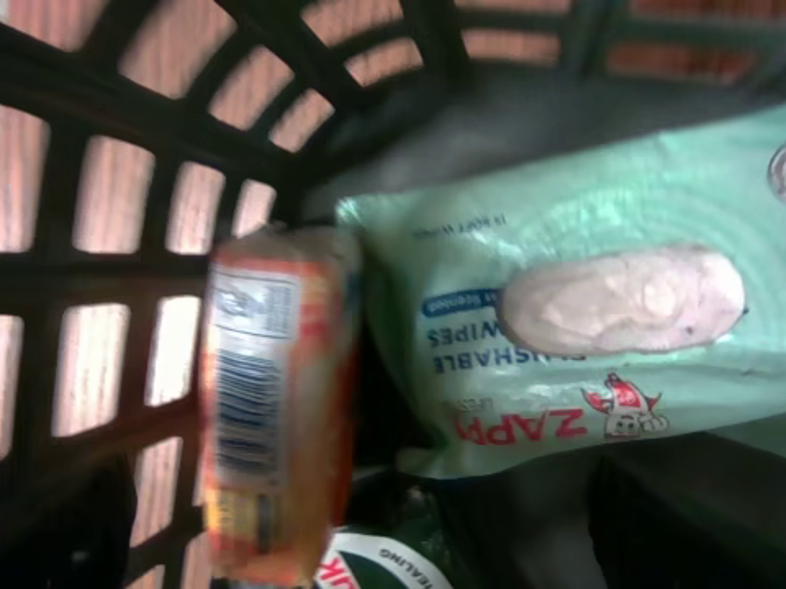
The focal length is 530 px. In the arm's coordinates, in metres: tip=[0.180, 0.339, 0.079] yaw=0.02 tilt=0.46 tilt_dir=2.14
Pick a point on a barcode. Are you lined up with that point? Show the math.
Barcode: at (248, 375)
Where the gripper would land: (391, 420)
Error right in the picture ≈ -0.023 m
Error up in the picture ≈ 0.016 m
Picture right, in the arm's axes = (cos(yaw), sin(yaw)) = (cos(0.02), sin(0.02)) = (1.000, 0.020)
Picture up, in the arm's axes = (-sin(yaw), cos(yaw)) = (-0.020, 1.000)
Move = error right × picture right + error up × picture up = -0.023 × (1.000, 0.020) + 0.016 × (-0.020, 1.000) = (-0.023, 0.016) m
New position = tip + move = (0.180, 0.339) + (-0.023, 0.016) = (0.157, 0.355) m
Distance to move = √((-0.023)² + 0.016²) = 0.028 m
Lined up (within 0.02 m)? 0.028 ≥ 0.02, so no
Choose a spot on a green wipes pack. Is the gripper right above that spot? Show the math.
Green wipes pack: at (747, 187)
Where the gripper would land: (391, 420)
Error right in the picture ≈ 0.071 m
Error up in the picture ≈ 0.055 m
Picture right, in the arm's axes = (cos(yaw), sin(yaw)) = (cos(0.02), sin(0.02)) = (1.000, 0.020)
Picture up, in the arm's axes = (-sin(yaw), cos(yaw)) = (-0.020, 1.000)
Move = error right × picture right + error up × picture up = 0.071 × (1.000, 0.020) + 0.055 × (-0.020, 1.000) = (0.070, 0.056) m
New position = tip + move = (0.180, 0.339) + (0.070, 0.056) = (0.250, 0.395) m
Distance to move = √(0.070² + 0.056²) = 0.090 m
Lined up (within 0.02 m)? 0.090 ≥ 0.02, so no
